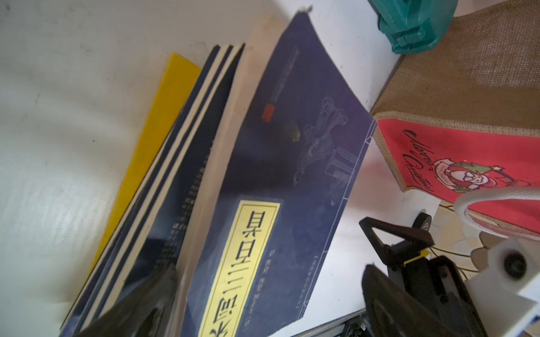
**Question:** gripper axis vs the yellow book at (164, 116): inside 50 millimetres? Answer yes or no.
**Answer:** no

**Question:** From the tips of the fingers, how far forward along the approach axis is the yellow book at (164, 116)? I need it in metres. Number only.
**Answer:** 0.072

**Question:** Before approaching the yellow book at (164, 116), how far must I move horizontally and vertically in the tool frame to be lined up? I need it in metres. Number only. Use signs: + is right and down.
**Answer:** (-0.074, -0.058)

